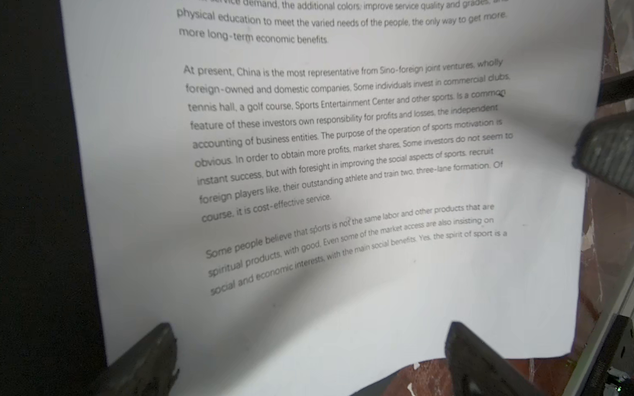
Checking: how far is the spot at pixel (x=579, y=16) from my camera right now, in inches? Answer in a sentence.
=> From the viewpoint of this photo, the spot at pixel (x=579, y=16) is 5.1 in away.
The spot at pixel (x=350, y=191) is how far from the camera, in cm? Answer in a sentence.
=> The spot at pixel (x=350, y=191) lies at roughly 12.9 cm from the camera.
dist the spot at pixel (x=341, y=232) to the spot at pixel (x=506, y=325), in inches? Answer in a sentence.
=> The Euclidean distance from the spot at pixel (x=341, y=232) to the spot at pixel (x=506, y=325) measures 4.4 in.
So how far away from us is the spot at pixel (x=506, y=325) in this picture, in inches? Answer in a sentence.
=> The camera is separated from the spot at pixel (x=506, y=325) by 6.4 in.
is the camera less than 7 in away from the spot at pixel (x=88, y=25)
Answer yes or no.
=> yes
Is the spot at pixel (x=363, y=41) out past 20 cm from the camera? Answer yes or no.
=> no
